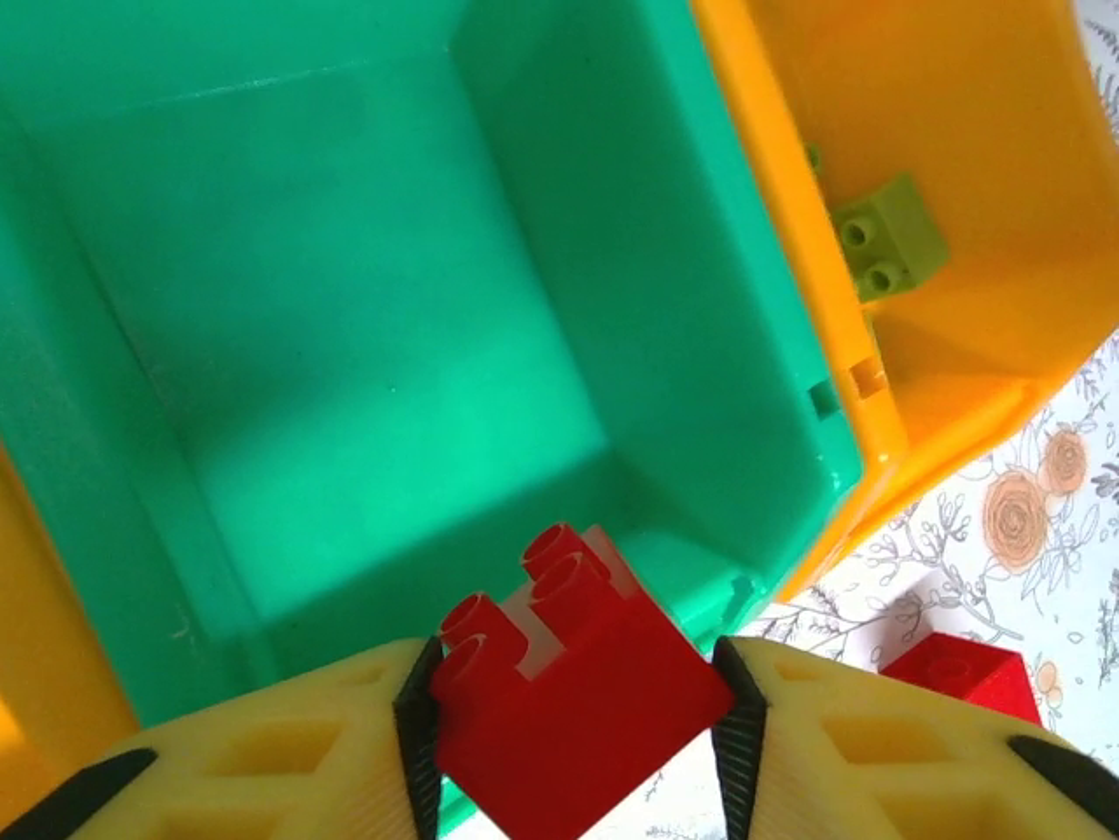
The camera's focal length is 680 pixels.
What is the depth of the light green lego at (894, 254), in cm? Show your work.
Physical size ≈ 3.1 cm
Edge pixels: (864, 198), (912, 287)
Size in pixels = √((912 − 864)² + (287 − 198)²) = 101 px
Distance = focal length × physical size / size in pixels = 680 × 3.1 / 101 = 20.9 cm
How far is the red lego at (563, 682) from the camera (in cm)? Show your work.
Physical size ≈ 3.2 cm
Edge pixels: (452, 776), (657, 604)
Size in pixels = √((657 − 452)² + (776 − 604)²) = 268 px
Distance = focal length × physical size / size in pixels = 680 × 3.2 / 268 = 8.1 cm
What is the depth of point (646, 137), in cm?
12.8
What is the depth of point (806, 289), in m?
0.126
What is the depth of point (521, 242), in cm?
18.6
